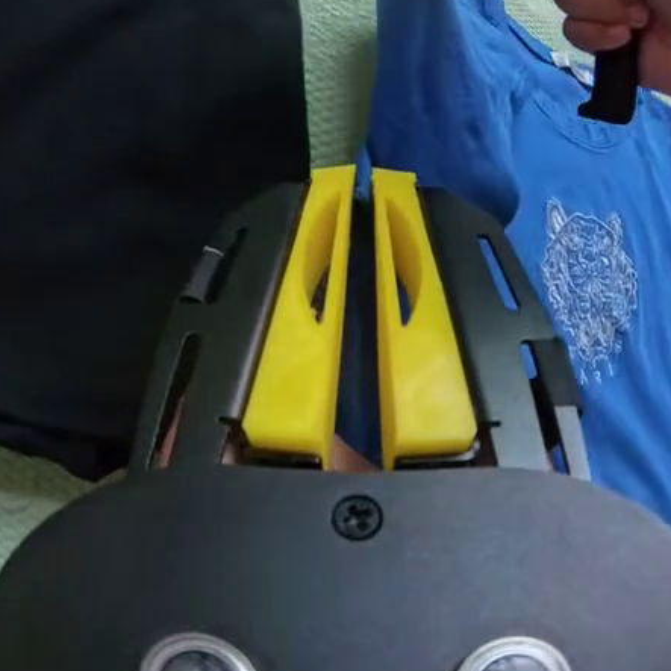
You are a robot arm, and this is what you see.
For this image, determine the depth of the spot at pixel x=193, y=87. In cm, please.
about 21.6 centimetres
How far off is the spot at pixel x=323, y=126 from whoever took this picture in cm?
about 26.0 centimetres
Can you measure the spot at pixel x=323, y=126 to the spot at pixel x=140, y=267 in cm?
about 15.2 centimetres
Can you measure the spot at pixel x=193, y=87 to the spot at pixel x=200, y=235 in cm?
about 9.4 centimetres
Let me know the depth of the spot at pixel x=200, y=235. In cm, please.
about 21.5 centimetres
